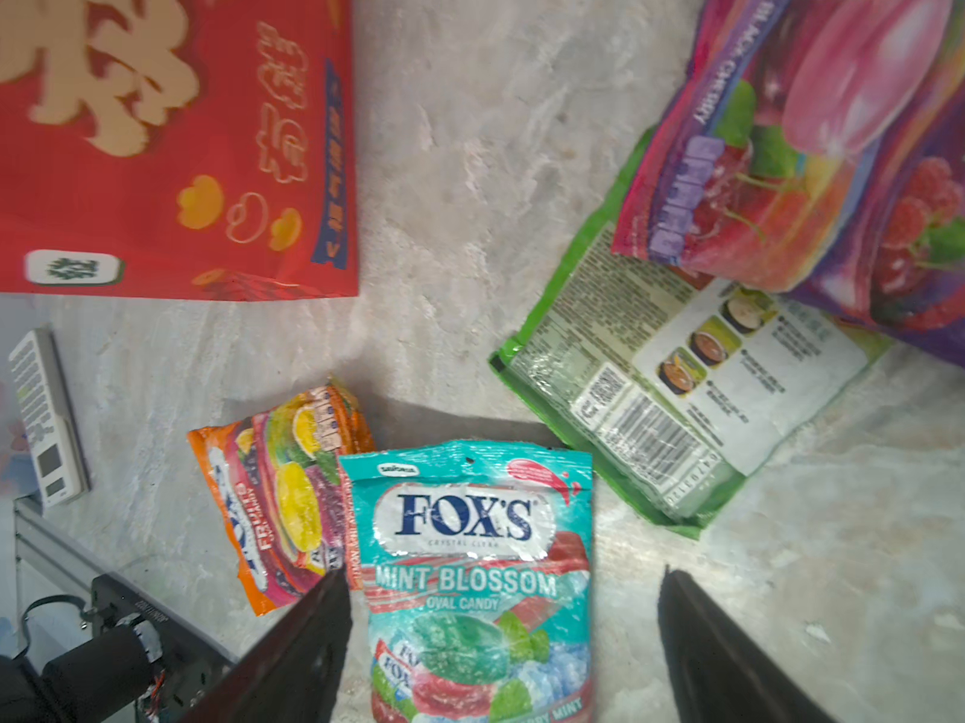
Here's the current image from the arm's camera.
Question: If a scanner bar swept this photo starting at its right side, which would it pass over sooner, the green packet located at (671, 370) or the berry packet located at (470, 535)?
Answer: the green packet

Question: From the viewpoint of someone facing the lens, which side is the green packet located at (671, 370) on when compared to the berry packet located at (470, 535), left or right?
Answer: left

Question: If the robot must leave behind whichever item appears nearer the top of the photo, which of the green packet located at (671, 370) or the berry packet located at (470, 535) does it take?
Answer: the berry packet

